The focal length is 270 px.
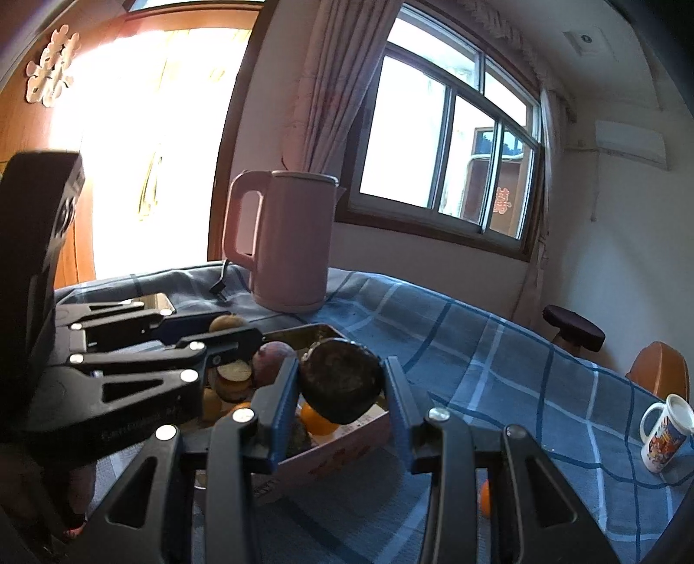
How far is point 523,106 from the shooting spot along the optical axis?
1.49m

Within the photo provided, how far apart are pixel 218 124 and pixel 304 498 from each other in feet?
4.22

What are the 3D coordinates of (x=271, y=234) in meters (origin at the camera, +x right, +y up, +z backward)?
(-0.106, 0.099, -0.400)

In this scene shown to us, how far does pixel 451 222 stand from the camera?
1.52 metres

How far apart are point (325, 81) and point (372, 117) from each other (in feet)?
1.11

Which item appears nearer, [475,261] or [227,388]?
[227,388]

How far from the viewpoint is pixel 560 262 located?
1807mm

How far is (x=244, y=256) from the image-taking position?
1.413ft

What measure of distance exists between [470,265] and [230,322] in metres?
1.79

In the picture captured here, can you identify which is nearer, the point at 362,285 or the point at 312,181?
the point at 312,181

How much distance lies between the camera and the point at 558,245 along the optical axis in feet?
5.91

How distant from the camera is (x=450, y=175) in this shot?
1439 millimetres

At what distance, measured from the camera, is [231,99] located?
2.633 ft

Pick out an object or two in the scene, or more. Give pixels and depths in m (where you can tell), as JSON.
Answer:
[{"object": "reddish-purple fruit", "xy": [273, 354], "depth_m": 0.235}, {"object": "printed mug", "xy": [666, 427]}, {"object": "dark wrinkled fruit", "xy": [341, 382], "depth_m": 0.107}]

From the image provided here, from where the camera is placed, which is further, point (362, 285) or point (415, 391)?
point (362, 285)

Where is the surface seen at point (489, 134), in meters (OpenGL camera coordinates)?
(1.090, 1.175, -1.422)

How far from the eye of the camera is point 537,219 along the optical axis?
5.799 ft

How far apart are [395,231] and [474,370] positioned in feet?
3.58
